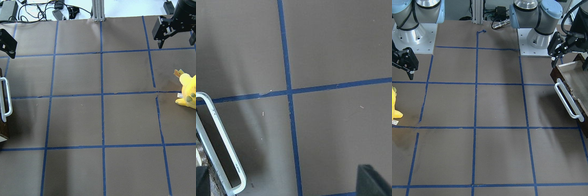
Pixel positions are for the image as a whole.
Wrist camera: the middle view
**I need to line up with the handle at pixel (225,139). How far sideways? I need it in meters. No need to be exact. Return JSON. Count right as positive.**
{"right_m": -0.07}

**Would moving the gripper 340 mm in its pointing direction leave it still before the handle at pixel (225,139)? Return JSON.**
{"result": false}

